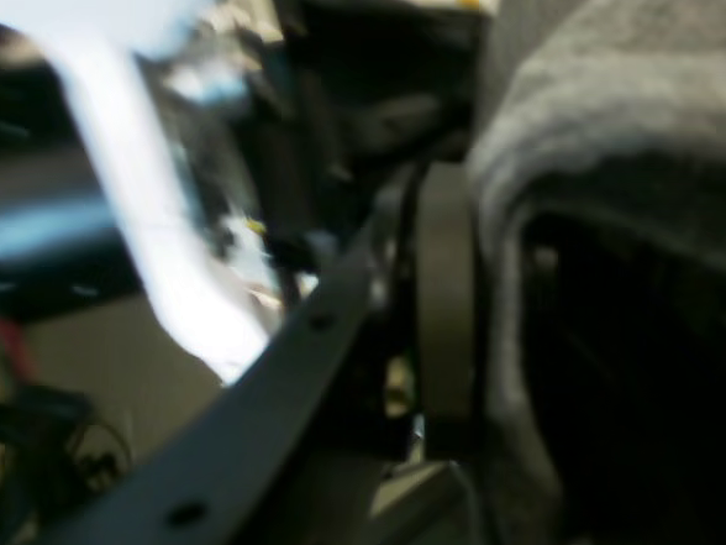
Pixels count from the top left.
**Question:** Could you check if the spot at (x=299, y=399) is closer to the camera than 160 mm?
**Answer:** Yes

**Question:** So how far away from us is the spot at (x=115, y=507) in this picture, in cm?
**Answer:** Around 6.3 cm

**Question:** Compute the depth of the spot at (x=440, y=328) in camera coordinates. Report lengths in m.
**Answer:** Around 0.092 m

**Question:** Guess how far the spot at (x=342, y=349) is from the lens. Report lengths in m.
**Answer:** Around 0.081 m

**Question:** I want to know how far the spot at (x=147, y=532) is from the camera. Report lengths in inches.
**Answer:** Around 2.3 in

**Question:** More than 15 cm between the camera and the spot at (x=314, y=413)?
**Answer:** No

